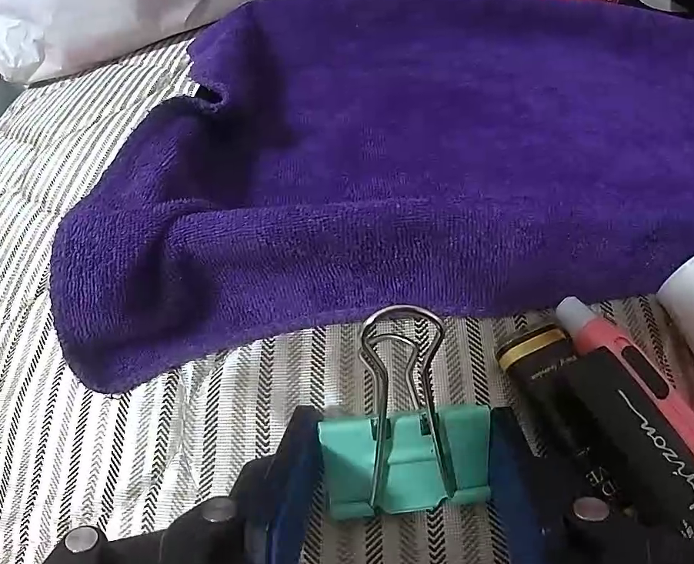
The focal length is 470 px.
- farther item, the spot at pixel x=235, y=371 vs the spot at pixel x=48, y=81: The spot at pixel x=48, y=81
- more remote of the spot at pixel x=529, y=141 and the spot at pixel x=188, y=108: The spot at pixel x=529, y=141
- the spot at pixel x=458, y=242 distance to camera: 5.0 in
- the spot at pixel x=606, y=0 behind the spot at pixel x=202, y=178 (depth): 5.0 in
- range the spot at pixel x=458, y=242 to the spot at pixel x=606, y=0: 12.5 in
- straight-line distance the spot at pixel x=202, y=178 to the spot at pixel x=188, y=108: 1.2 in
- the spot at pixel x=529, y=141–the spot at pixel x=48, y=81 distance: 15.0 in
